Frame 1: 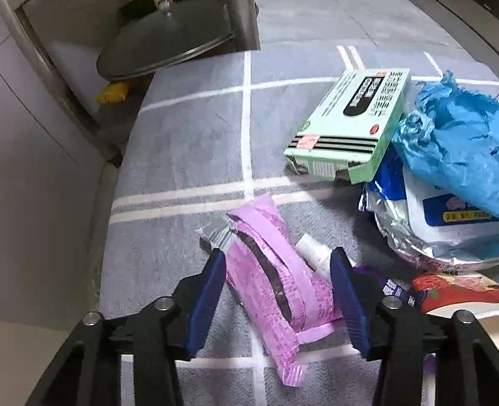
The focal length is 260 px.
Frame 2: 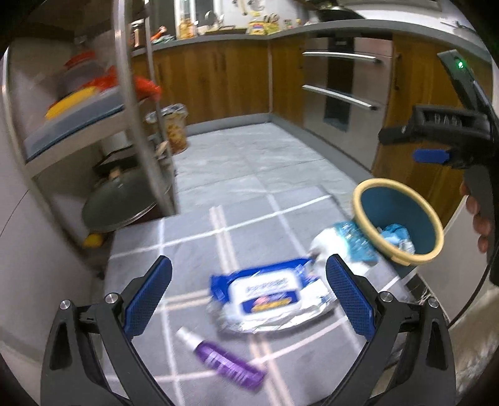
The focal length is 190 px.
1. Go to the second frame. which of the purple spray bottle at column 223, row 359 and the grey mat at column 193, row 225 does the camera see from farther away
Farther: the grey mat
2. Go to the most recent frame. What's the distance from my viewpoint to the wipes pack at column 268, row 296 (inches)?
The camera is 9.3 inches from the wipes pack at column 268, row 296.
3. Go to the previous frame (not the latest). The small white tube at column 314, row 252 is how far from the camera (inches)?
Looks like 5.7 inches.
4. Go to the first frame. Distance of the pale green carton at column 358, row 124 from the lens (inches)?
Approximately 6.3 inches.
